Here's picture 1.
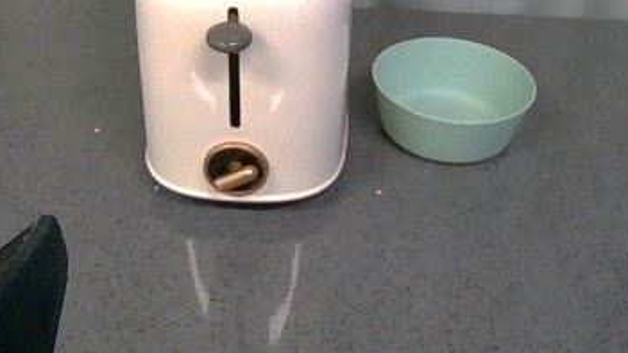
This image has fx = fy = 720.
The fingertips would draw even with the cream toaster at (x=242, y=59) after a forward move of 269 mm.
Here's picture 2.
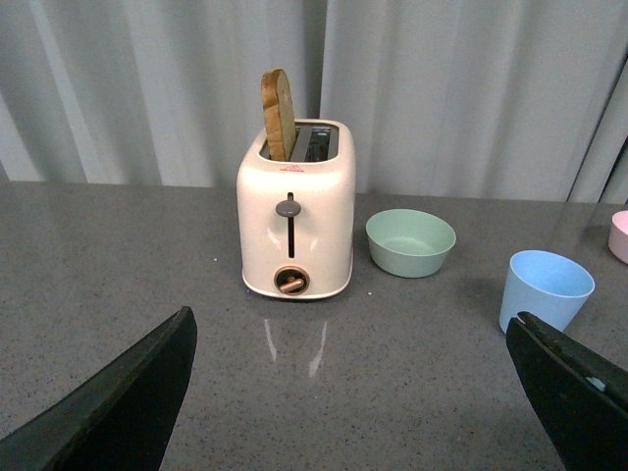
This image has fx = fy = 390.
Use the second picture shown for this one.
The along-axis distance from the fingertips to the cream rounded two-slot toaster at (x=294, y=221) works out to 270 mm.
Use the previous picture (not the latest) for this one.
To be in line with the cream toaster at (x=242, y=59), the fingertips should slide 29 mm left.
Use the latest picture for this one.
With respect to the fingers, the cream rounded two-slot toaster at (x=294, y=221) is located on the left.
